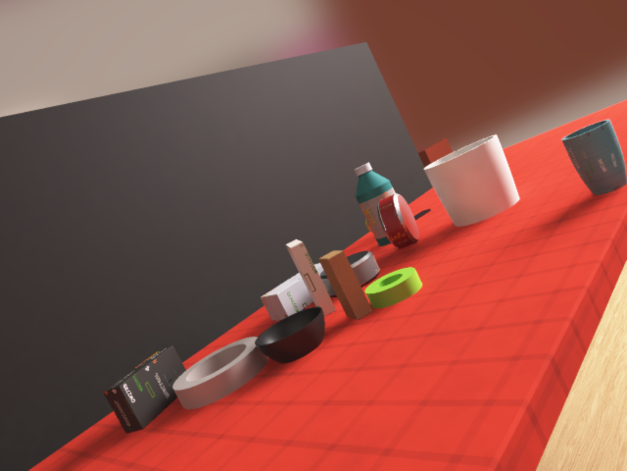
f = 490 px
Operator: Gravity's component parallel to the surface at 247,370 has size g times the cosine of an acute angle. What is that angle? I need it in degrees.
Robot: 0 deg
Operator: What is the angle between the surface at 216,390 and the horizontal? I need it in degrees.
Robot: 90 deg
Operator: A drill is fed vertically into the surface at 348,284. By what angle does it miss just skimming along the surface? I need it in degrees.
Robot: 0 deg
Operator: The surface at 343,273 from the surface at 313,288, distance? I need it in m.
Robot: 0.088 m
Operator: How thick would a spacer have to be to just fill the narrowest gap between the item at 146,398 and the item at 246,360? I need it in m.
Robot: 0.018 m
